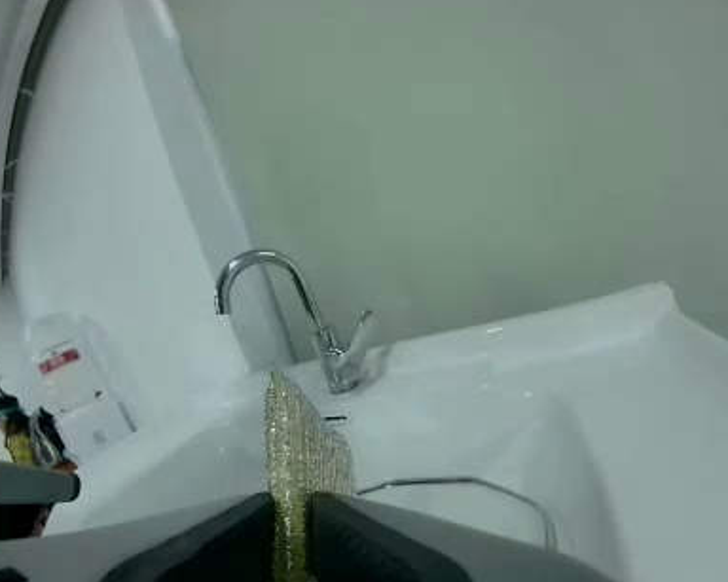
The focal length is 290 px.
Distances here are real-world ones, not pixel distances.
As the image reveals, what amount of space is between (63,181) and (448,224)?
1.486 m

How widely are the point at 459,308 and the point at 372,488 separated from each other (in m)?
0.375

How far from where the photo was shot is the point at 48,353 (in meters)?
0.775

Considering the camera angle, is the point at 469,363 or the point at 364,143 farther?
the point at 364,143

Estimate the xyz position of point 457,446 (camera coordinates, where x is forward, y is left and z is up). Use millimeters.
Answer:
(348, -133, -198)

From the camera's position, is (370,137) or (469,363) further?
(370,137)

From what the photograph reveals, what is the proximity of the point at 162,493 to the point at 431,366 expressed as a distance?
1.679 feet

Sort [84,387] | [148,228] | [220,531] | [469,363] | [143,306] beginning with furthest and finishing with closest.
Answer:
[84,387] > [143,306] > [148,228] > [469,363] > [220,531]

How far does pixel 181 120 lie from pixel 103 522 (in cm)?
93.5

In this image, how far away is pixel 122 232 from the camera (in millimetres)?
697

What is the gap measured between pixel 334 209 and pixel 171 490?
0.655m

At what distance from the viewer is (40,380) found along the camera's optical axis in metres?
0.737

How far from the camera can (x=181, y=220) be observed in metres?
0.595

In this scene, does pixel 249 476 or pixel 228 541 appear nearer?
pixel 228 541

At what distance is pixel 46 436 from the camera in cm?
89.6

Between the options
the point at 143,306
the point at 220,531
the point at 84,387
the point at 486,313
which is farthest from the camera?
the point at 84,387

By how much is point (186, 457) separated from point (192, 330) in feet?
1.139

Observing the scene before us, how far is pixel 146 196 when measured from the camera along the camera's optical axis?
62.6 cm

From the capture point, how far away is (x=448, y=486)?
13.02 inches

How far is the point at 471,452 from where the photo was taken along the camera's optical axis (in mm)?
341

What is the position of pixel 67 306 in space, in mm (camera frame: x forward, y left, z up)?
(1029, 1552, 7)

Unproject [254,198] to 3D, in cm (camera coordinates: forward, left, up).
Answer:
(69.7, 26.5, 24.6)

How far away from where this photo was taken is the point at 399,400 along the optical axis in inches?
15.15
